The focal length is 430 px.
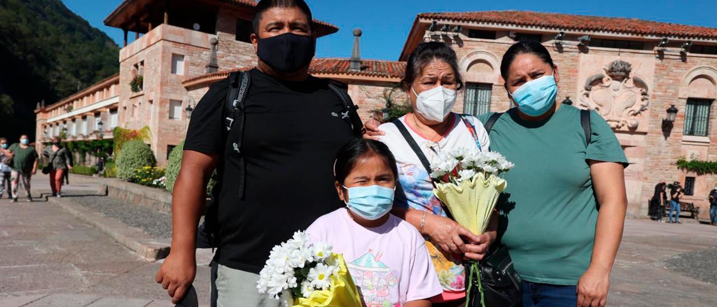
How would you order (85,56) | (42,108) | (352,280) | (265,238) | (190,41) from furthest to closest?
(85,56), (42,108), (190,41), (265,238), (352,280)

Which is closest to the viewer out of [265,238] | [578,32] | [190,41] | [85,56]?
[265,238]

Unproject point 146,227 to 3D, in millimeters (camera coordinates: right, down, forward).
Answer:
(-4170, 1460, 8469)

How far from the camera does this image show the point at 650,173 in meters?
19.9

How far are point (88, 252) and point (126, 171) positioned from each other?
448 inches

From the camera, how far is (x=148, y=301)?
4.31 metres

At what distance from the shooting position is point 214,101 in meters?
1.95

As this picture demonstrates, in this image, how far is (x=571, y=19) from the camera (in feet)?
70.1

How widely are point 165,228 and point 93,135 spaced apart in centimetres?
3359

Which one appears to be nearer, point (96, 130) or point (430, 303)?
point (430, 303)

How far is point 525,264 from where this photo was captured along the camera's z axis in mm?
2160

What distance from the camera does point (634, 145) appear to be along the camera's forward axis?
2000cm

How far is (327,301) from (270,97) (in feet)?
3.26

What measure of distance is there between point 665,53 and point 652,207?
7.09 metres

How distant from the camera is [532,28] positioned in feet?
63.2

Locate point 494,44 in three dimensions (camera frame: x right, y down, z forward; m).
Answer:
(6.15, -4.93, 19.50)

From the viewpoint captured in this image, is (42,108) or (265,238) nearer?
(265,238)

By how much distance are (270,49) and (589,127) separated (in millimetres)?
1619

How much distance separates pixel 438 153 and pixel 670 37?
22.6m

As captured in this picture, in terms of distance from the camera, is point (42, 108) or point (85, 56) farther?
point (85, 56)

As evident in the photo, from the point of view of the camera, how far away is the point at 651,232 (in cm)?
1323

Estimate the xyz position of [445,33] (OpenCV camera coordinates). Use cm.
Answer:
(387, -534, 1912)

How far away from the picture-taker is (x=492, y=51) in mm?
19516
